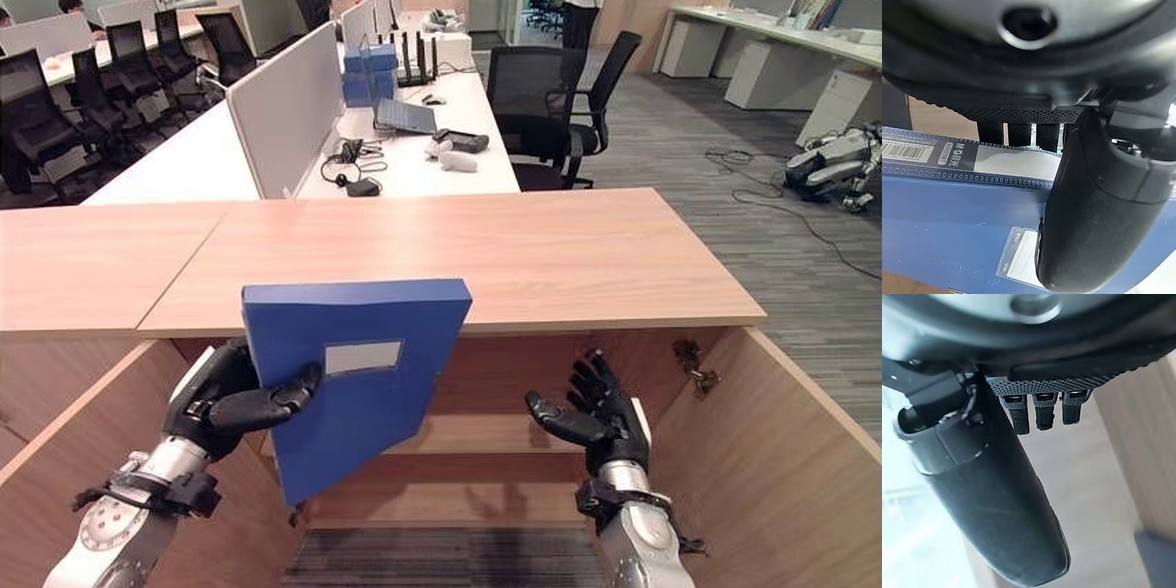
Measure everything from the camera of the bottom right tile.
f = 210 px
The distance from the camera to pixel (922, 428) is 6.3 centimeters.
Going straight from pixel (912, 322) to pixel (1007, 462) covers 4.3 centimeters.
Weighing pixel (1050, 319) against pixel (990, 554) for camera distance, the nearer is pixel (1050, 319).
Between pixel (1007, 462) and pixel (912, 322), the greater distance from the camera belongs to pixel (1007, 462).
